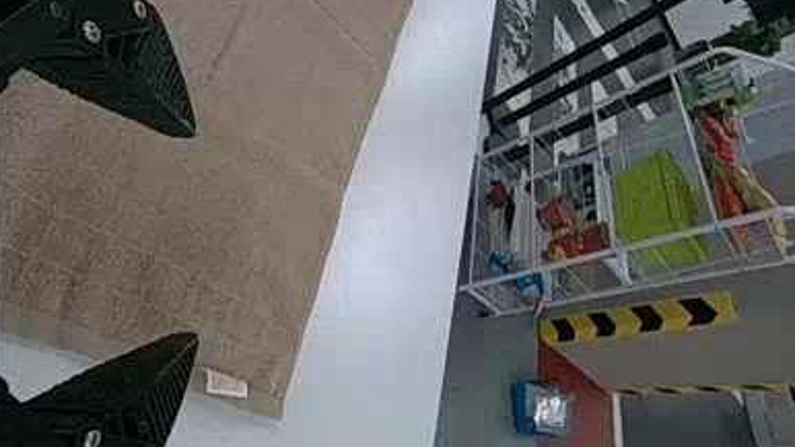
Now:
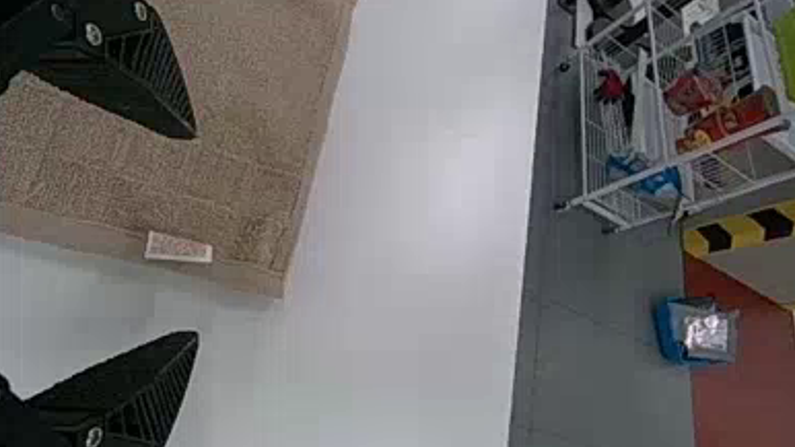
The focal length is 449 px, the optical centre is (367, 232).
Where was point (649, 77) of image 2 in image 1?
[527, 190]
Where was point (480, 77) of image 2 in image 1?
[426, 233]
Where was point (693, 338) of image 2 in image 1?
[540, 416]
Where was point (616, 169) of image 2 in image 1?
[496, 266]
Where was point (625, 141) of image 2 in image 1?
[504, 242]
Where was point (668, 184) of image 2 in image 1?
[533, 285]
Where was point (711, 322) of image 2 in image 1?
[554, 402]
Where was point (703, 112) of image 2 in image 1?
[562, 231]
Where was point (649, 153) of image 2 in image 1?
[521, 254]
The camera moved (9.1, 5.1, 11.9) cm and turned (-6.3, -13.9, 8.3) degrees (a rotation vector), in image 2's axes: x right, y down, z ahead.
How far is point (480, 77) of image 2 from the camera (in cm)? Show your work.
In image 1: (426, 233)
Lens distortion: small
With the camera's turn undone = (426, 233) rotated by (6.3, 13.9, -8.3) degrees = (539, 164)
Parallax in y = 164 − 77 = 87 px
Pixels from centre = 164 − 232 = -68 px
Depth = (focal length × move down − pixels from centre × move ahead) / parallax = (449 × 5.1 − (-68) × 11.9) / 87 = (2289.9 − (-809.2)) / 87 = 3099.1 / 87 = 35.6 cm
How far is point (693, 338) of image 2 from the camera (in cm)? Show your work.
In image 1: (540, 416)
Lens distortion: small
With the camera's turn undone = (540, 416) rotated by (6.3, 13.9, -8.3) degrees = (696, 345)
Parallax in y = 345 − 338 = 7 px, too small to triangulate
Estimated depth ≈ 157.7 cm
